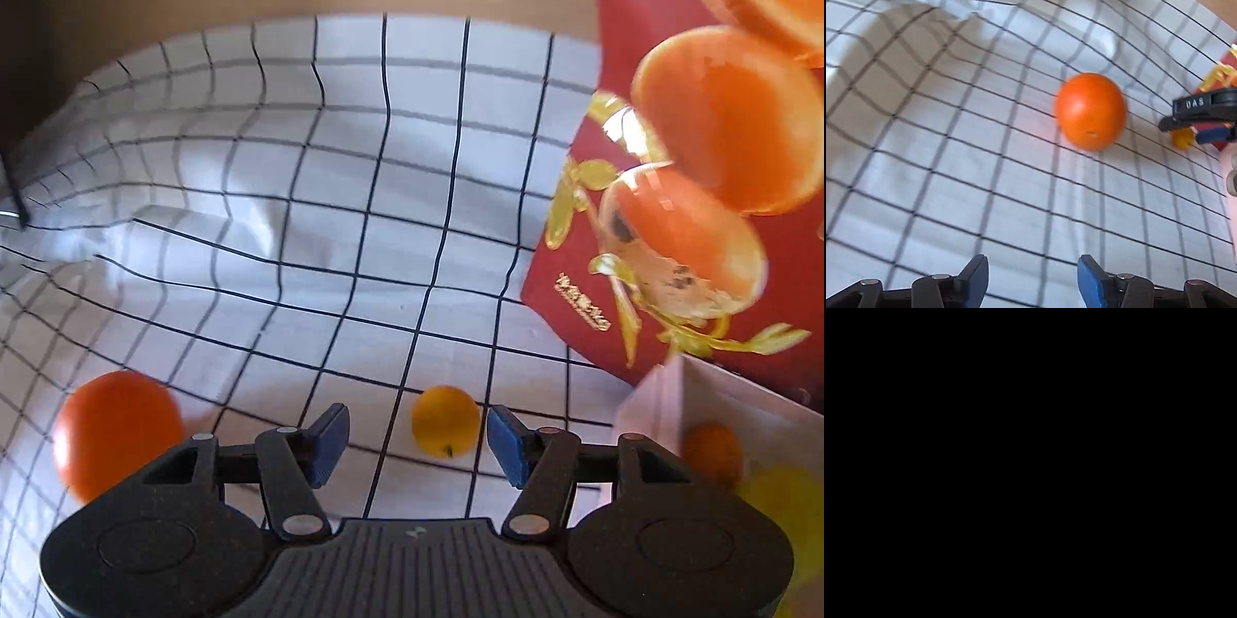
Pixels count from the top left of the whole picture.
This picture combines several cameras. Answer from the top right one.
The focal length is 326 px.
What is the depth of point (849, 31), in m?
0.229
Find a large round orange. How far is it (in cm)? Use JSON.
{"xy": [1092, 111], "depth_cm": 26.6}
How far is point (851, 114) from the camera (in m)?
0.223
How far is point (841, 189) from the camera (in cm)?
19.3
